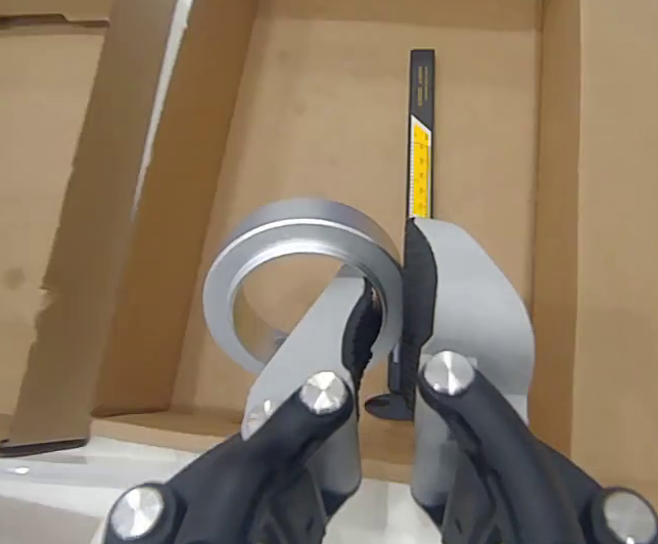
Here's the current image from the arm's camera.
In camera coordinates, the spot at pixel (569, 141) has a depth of 23.6 centimetres.
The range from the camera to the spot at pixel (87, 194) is 27.8 centimetres.
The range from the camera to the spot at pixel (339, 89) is 32.3 centimetres.
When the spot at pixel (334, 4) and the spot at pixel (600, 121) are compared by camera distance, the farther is the spot at pixel (334, 4).
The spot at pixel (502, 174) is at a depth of 29.0 centimetres.
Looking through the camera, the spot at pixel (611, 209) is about 21.4 centimetres away.
